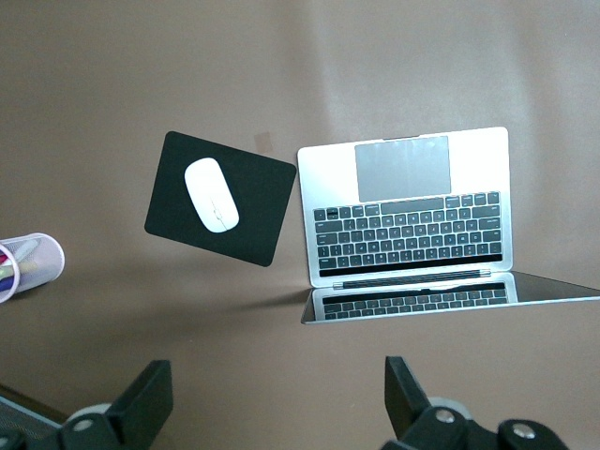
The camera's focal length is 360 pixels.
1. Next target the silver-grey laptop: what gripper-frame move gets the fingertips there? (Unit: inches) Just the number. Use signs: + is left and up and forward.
[-6.4, 2.0, 14.8]
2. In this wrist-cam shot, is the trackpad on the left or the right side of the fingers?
right
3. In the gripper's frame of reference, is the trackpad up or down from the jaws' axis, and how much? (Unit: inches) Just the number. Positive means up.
4.6
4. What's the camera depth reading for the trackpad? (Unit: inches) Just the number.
20.7
